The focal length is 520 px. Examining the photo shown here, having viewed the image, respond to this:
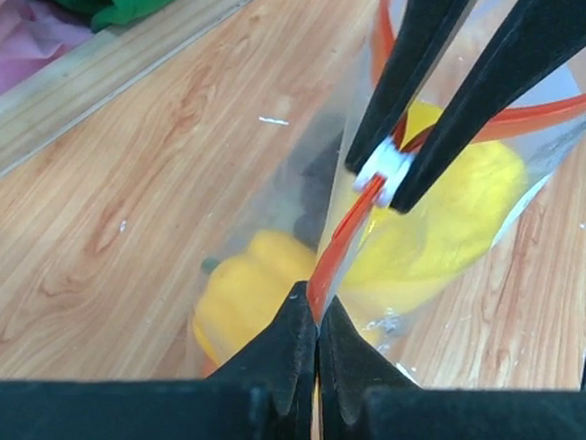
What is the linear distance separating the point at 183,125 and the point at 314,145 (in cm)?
11.4

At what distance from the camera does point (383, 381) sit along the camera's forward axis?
80 millimetres

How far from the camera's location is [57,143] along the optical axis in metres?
0.44

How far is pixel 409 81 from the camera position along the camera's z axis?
0.348 feet

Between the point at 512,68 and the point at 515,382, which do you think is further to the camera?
the point at 515,382

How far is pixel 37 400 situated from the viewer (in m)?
0.03

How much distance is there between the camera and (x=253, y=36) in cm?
51.2

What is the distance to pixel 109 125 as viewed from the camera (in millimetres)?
448

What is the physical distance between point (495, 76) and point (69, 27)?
445mm

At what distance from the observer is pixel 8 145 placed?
0.40 meters

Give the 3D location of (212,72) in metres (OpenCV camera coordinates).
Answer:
(-0.074, -0.136, 0.485)

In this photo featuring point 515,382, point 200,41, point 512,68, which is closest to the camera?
point 512,68

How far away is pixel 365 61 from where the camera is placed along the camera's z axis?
19.73 inches

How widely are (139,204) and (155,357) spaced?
0.12 metres

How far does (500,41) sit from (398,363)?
0.29 meters

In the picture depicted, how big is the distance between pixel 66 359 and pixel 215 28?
33.6cm

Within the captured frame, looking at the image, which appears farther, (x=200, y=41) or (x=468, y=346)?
(x=200, y=41)

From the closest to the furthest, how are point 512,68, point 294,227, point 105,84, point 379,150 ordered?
point 512,68
point 379,150
point 294,227
point 105,84

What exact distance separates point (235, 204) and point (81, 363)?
0.16m

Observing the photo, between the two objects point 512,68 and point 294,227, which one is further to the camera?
point 294,227

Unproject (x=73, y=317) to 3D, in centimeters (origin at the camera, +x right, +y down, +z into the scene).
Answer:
(-15.1, 6.7, 36.1)

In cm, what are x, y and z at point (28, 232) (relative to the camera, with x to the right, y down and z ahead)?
(-19.7, 1.0, 39.3)

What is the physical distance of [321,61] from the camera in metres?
0.50
